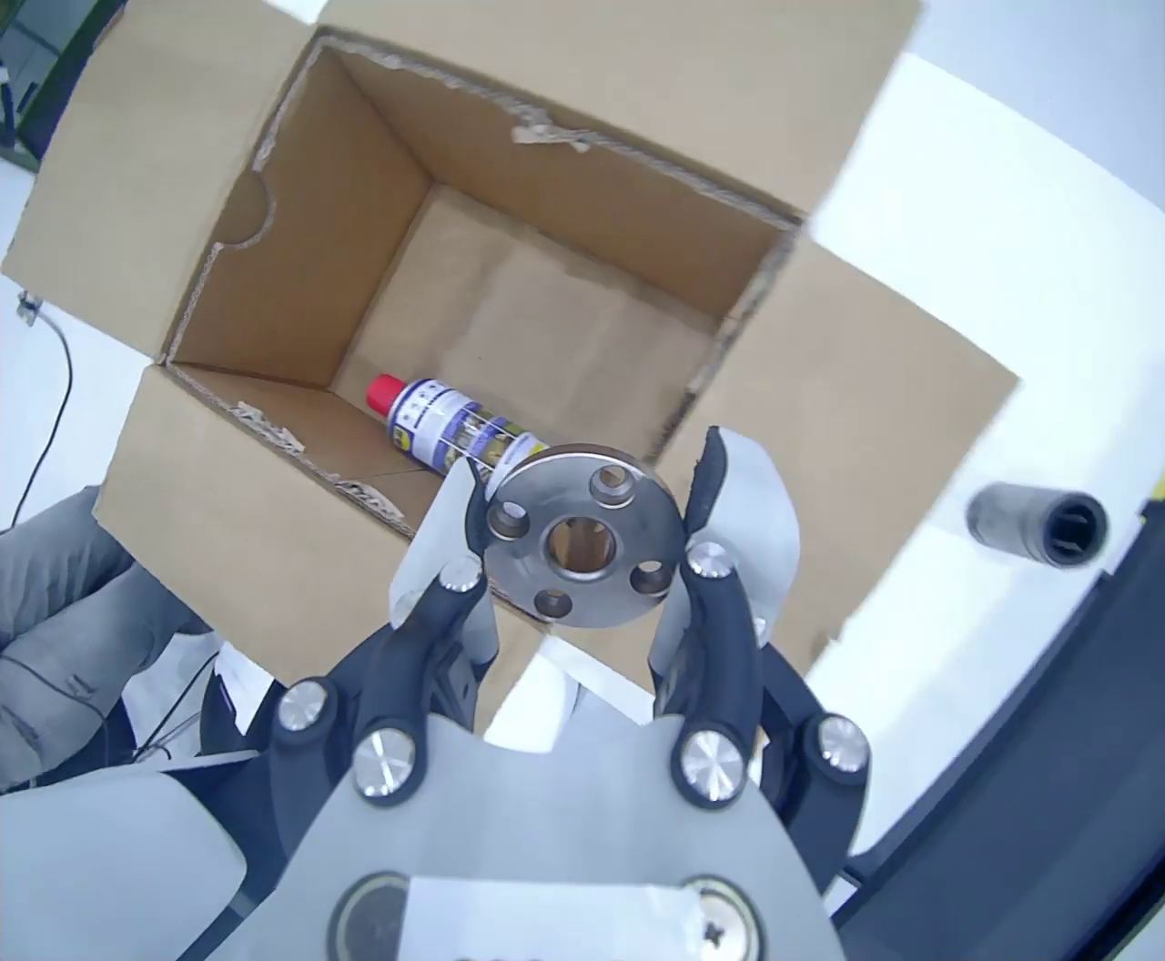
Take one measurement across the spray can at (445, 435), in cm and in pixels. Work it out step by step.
Physical size ≈ 6.2 cm
Endpoints: (428, 466), (468, 397)
Apparent size = √((468 - 428)² + (466 - 397)²) = 80 px
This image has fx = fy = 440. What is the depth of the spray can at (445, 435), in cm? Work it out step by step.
Distance from the camera = focal length · physical size / apparent size = 440 · 6.2 / 80 = 34.1 cm
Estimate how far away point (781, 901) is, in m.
0.045
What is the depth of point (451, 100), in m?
0.238
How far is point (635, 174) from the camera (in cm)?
21.9
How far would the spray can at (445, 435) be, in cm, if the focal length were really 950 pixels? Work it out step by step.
Distance from the camera = focal length · physical size / apparent size = 950 · 6.2 / 80 = 73.6 cm
